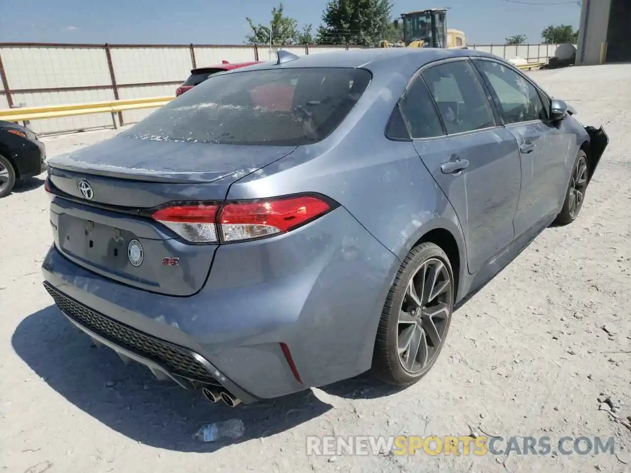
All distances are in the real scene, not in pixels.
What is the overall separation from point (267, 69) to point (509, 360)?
2220mm

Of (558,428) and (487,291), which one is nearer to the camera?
(558,428)

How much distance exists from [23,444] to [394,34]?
1816 inches

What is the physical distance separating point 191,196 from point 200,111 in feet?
3.46

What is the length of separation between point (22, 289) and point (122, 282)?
2.29 metres

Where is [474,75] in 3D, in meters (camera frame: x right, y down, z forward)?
(1.04, -1.05, 3.18)

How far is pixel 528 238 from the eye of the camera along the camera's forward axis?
3717mm

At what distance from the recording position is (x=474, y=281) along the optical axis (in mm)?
2998

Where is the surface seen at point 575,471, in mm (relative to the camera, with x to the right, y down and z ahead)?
(1070, 971, 2010)

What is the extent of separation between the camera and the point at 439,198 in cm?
246

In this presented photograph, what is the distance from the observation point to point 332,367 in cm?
209

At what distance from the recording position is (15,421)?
2.43m

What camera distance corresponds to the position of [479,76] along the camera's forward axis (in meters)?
3.23

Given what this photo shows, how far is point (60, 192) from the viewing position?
2.43 m

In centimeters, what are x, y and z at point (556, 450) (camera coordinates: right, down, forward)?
(105, 93, 212)

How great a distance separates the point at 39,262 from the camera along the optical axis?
14.3ft

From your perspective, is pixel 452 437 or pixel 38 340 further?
pixel 38 340

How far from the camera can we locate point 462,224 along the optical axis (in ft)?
8.81

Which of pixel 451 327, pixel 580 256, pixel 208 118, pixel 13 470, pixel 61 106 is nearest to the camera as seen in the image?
pixel 13 470

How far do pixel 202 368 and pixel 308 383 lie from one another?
44 cm

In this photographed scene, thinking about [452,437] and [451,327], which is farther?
[451,327]

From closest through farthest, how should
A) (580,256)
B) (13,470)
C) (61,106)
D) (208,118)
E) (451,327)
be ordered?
(13,470), (208,118), (451,327), (580,256), (61,106)

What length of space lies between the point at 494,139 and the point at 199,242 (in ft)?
6.69
